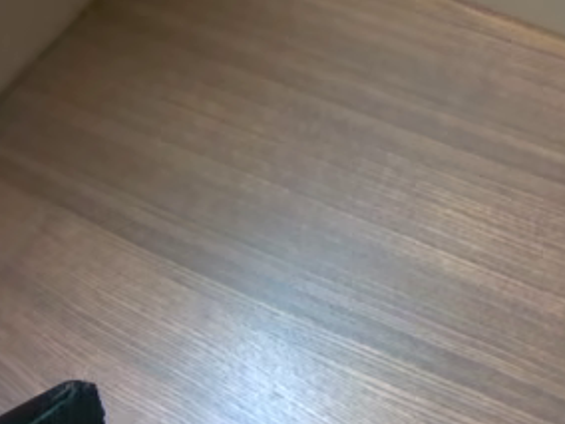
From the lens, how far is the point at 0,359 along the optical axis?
1.423ft

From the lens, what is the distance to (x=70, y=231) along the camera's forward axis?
0.46m

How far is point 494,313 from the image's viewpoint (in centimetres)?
36.9

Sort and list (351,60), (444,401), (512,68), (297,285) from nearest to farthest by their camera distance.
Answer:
1. (444,401)
2. (297,285)
3. (512,68)
4. (351,60)

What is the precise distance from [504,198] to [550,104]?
0.266 feet

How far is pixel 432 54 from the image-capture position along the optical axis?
18.19 inches

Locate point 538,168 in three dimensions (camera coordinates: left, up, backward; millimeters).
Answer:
(-168, 29, -403)

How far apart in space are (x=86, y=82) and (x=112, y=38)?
0.04m

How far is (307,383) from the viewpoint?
1.244ft

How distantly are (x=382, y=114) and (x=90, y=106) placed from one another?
0.711 feet

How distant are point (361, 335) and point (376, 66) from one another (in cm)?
19.9

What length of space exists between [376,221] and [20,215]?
0.24 meters

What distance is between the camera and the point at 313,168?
1.452 ft

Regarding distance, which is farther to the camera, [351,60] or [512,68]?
[351,60]

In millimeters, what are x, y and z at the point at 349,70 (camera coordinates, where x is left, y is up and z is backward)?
(-50, 104, -472)

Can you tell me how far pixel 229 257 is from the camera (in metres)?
0.43

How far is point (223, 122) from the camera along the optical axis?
1.561 feet

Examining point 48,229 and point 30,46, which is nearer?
point 48,229

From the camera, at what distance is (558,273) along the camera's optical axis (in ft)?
1.21

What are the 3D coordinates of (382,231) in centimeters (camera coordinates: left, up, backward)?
(-6.5, -1.3, -40.9)

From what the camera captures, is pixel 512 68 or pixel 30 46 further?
pixel 30 46

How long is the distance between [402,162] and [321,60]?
0.11 meters

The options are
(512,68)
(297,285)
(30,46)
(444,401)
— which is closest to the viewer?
(444,401)
